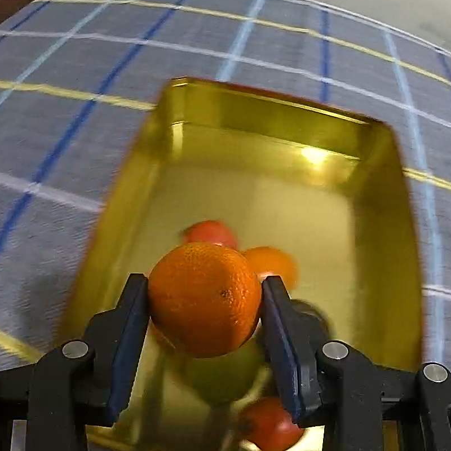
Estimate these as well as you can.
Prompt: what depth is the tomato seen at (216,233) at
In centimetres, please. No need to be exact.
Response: 20 cm.

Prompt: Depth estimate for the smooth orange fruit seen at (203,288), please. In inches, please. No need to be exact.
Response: 4 in.

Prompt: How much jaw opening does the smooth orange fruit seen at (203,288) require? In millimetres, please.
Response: 35 mm.

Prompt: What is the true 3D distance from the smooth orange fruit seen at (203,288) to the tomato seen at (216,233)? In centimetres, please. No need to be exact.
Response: 9 cm.

